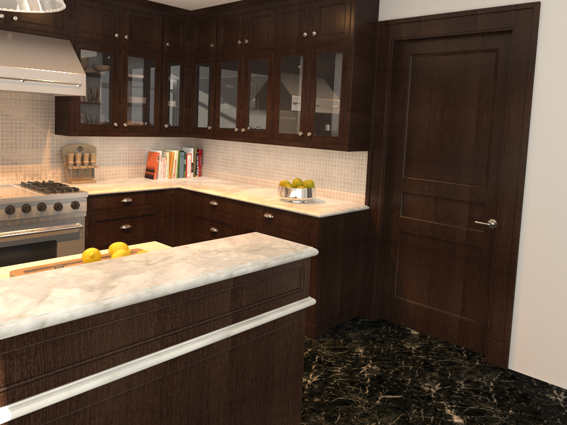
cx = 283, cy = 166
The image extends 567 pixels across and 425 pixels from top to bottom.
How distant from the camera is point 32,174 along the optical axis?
4188 millimetres

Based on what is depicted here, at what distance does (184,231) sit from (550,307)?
3.01 m

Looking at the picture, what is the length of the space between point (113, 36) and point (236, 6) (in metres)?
1.11

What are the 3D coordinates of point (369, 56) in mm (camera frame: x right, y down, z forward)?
(649, -836, 3709)

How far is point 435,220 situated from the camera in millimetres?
3592

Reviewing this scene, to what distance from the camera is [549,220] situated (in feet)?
9.81

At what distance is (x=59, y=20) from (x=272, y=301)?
11.0ft

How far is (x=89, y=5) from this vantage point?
4.11 meters

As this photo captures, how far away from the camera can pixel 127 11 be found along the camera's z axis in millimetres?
4362

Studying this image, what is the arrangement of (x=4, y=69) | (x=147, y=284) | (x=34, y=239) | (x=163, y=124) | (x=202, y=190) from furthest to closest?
(x=163, y=124) > (x=202, y=190) > (x=34, y=239) > (x=4, y=69) > (x=147, y=284)

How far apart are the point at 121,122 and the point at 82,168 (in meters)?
0.54

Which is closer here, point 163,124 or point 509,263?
point 509,263

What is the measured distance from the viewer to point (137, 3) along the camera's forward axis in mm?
4428

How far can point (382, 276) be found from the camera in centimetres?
388

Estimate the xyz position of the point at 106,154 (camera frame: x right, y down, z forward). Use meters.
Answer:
(-1.69, -0.11, 4.65)

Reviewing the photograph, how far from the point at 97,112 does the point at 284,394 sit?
10.7 ft

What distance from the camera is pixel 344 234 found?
12.1 ft

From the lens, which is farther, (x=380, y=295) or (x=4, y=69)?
(x=380, y=295)

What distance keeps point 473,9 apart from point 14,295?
10.2 feet

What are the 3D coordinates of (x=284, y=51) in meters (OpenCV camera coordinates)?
(0.01, -0.94, 4.02)

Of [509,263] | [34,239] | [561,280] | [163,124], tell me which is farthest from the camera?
[163,124]

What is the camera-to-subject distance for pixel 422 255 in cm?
367

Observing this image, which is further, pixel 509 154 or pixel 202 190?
pixel 202 190
